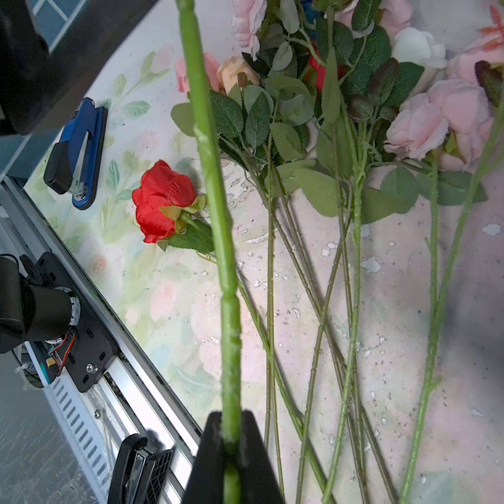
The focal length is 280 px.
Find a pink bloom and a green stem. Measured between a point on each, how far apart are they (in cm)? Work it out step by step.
Pink bloom: pixel (418, 130), depth ≈ 22.6 cm
Green stem: pixel (230, 426), depth ≈ 7.9 cm
Offset in the image plane ≈ 20.8 cm
Depth offset = 22.6 − 7.9 = 14.7 cm
Distance = √(offset in the image plane² + depth offset²) = √(20.8² + 14.7²) = 25.5 cm
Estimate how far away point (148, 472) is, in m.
0.269
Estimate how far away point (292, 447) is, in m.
0.258
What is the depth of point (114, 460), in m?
0.321
